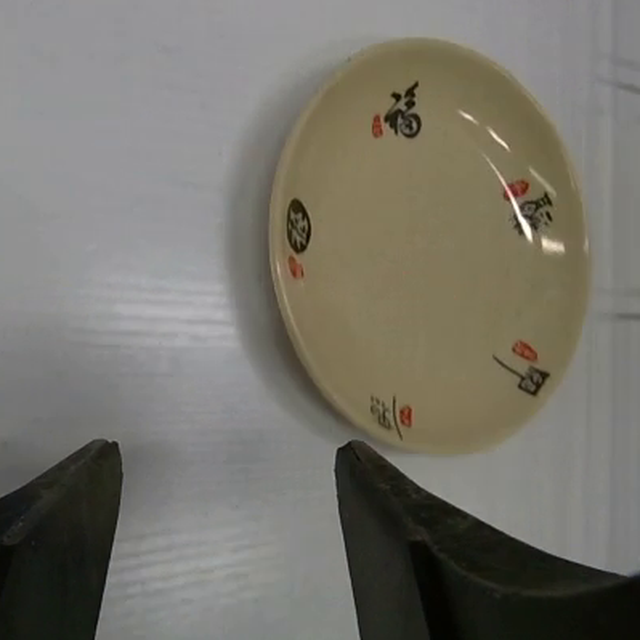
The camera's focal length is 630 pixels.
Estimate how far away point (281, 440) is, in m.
0.21
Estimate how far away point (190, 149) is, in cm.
19.7
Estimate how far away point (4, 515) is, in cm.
9.8
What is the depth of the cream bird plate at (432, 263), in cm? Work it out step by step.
True size ~ 14.6 cm
Opposite edges: (403, 40), (452, 451)
Size in pixels = sqrt((452 - 403)**2 + (451 - 40)**2) = 414 px
Depth = focal length * true size / size in pixels = 630 * 14.6 / 414 = 22.2 cm
